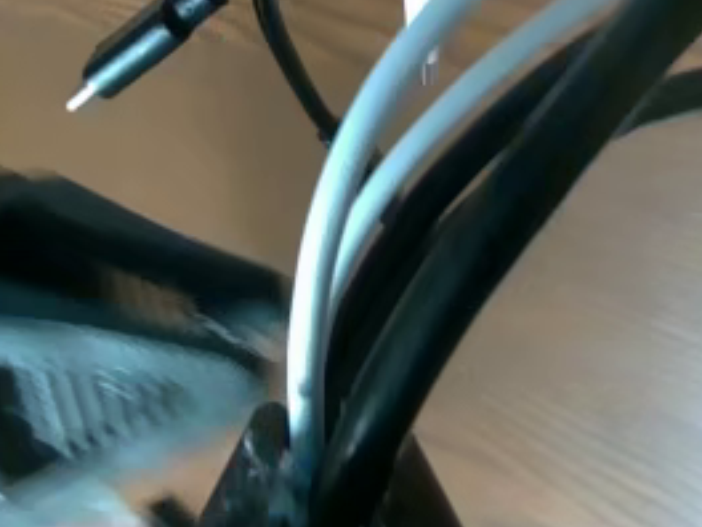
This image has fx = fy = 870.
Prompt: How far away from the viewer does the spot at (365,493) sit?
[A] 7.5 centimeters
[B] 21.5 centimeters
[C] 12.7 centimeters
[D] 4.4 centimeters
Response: A

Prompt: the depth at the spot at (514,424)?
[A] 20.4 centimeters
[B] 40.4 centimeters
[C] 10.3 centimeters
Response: B

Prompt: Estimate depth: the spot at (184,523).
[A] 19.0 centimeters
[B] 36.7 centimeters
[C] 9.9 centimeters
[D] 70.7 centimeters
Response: D

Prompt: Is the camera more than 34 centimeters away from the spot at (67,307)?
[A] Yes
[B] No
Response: B

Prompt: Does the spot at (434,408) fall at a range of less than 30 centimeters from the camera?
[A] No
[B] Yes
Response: A

